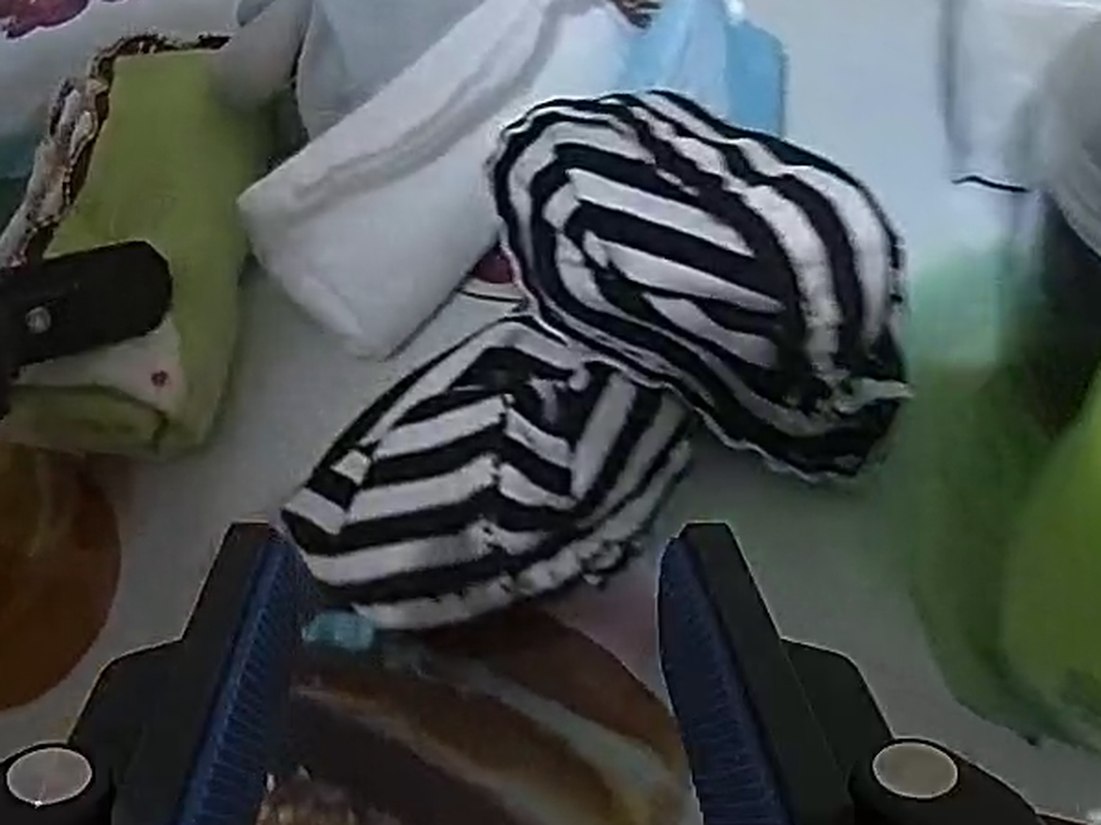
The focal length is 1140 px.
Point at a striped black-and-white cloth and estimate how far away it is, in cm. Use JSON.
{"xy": [706, 255], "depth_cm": 17.7}
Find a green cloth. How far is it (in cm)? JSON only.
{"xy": [173, 162], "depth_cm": 24.4}
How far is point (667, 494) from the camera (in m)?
0.20
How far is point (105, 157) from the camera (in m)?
0.24
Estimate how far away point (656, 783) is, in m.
0.16
